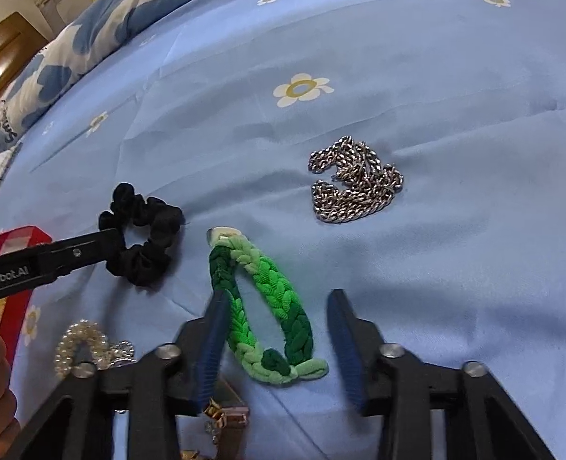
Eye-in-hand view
**Does the surface at column 112, row 288 fall at a range of less than 10 centimeters from the camera?**
no

**which one closer to camera, the surface at column 253, row 102 or the surface at column 236, row 258? Answer in a sentence.**
The nearer to the camera, of the surface at column 253, row 102 and the surface at column 236, row 258, is the surface at column 236, row 258.

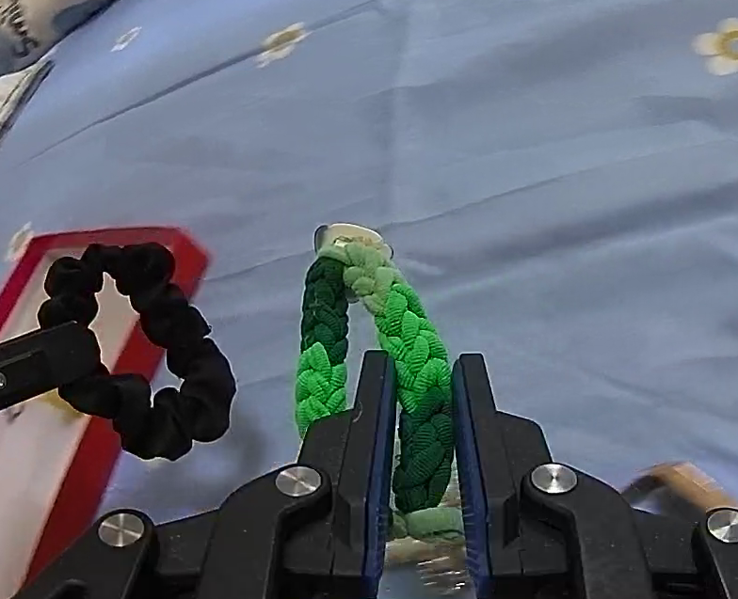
**Does the surface at column 542, row 307 fall at a range of less than 9 centimeters from the camera?**
no

**which one closer to camera, the surface at column 185, row 333 or the surface at column 664, row 23? Answer in a sentence.**
The nearer to the camera, of the surface at column 185, row 333 and the surface at column 664, row 23, is the surface at column 185, row 333.

